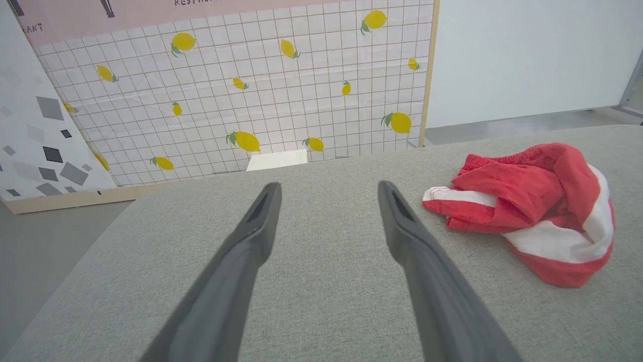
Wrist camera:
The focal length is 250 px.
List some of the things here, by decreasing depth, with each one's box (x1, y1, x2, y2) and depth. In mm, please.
- lemon print partition board: [26, 0, 433, 186]; 813 mm
- red and white garment: [423, 143, 614, 288]; 222 mm

